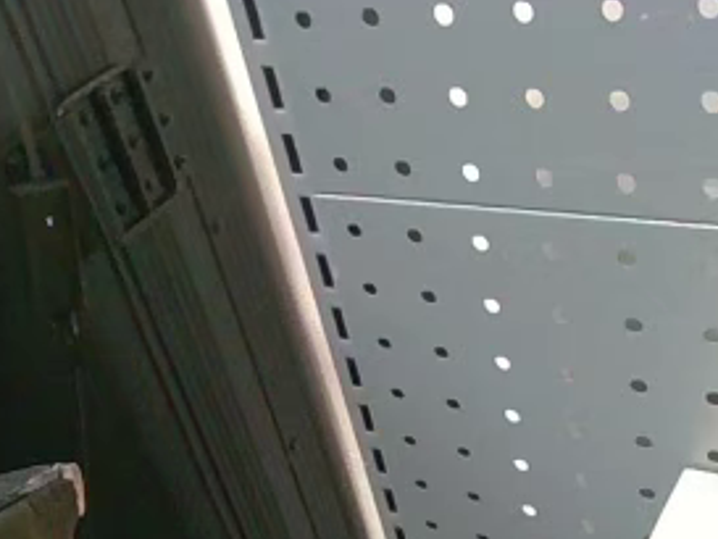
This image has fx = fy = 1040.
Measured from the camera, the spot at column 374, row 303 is 46.4 centimetres away.
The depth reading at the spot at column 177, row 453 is 64.2 centimetres.
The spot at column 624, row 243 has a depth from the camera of 36.7 centimetres.
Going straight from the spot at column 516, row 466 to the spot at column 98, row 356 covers 24.3 centimetres.
